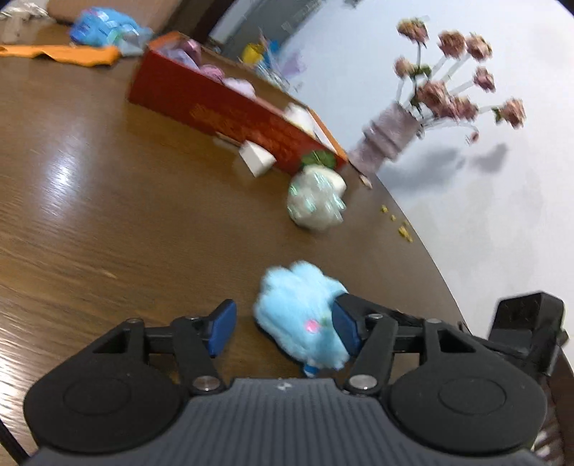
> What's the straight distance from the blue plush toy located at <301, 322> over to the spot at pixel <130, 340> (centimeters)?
approximately 11.5 cm
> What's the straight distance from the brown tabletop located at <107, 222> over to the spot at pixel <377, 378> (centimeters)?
approximately 17.9 cm
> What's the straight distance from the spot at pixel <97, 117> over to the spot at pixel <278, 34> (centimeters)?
approximately 299.3 cm
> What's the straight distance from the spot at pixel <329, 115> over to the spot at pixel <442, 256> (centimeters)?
approximately 104.0 cm
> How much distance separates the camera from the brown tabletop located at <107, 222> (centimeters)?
approximately 15.4 cm
